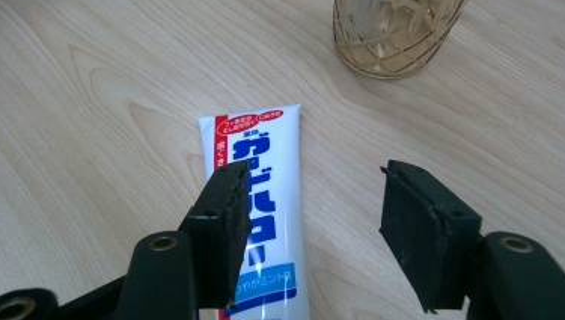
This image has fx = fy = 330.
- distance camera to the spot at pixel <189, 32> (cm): 24
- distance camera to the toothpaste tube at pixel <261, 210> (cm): 15
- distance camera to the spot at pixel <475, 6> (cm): 23
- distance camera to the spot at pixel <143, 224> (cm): 18
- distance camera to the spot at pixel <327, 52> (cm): 22
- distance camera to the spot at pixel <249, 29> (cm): 23
